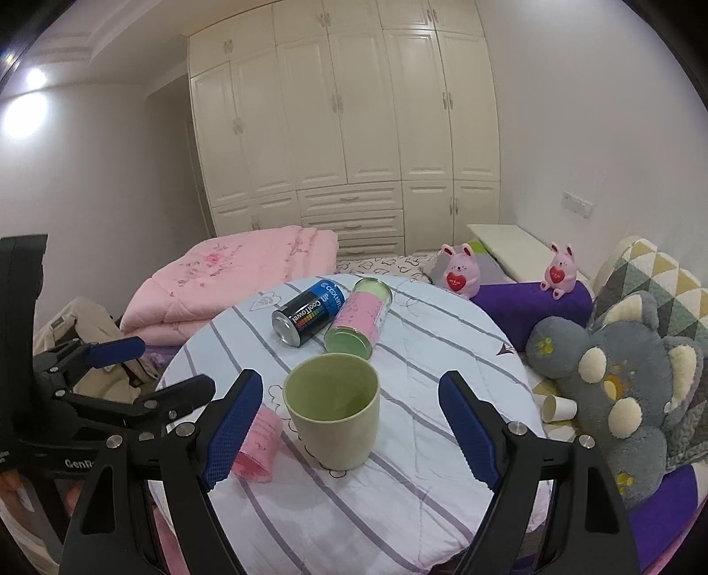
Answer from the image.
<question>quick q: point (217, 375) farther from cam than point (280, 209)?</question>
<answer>no</answer>
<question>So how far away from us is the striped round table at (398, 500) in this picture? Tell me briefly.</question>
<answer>The striped round table at (398, 500) lies at roughly 0.6 ft from the camera.</answer>
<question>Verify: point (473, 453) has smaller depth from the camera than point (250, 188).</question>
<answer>yes</answer>
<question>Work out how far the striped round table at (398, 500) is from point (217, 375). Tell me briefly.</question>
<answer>The distance separating the striped round table at (398, 500) and point (217, 375) is roughly 1.0 ft.</answer>
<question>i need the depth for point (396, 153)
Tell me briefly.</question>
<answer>In this image, the depth of point (396, 153) is roughly 5.6 ft.</answer>
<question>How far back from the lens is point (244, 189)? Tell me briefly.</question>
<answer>The distance from the camera to point (244, 189) is 6.3 ft.</answer>
